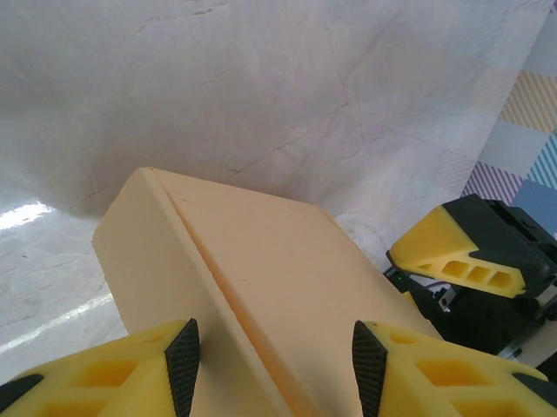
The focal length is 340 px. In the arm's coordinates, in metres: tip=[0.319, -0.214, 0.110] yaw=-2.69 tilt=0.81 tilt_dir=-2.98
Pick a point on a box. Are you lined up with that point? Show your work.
Box: at (261, 269)
Going straight down, the gripper lands at: (239, 306)
Offset right in the image ≈ 0.021 m
Offset up in the image ≈ -0.011 m (measured in the arm's xy plane; from this camera angle, the point appears above the landing spot)
Image right, in the arm's axes = (cos(yaw), sin(yaw)) = (cos(-2.69), sin(-2.69)) = (-0.900, -0.436)
Image up, in the arm's axes = (-sin(yaw), cos(yaw)) = (0.436, -0.900)
Move = offset right × image right + offset up × image up = 0.021 × (-0.900, -0.436) + (-0.011) × (0.436, -0.900) = (-0.024, 0.001) m
New position = tip + move = (0.319, -0.214) + (-0.024, 0.001) = (0.295, -0.213) m
Distance to move = √((-0.024)² + 0.001²) = 0.024 m
Lined up (within 0.02 m)? 0.024 ≥ 0.02, so no
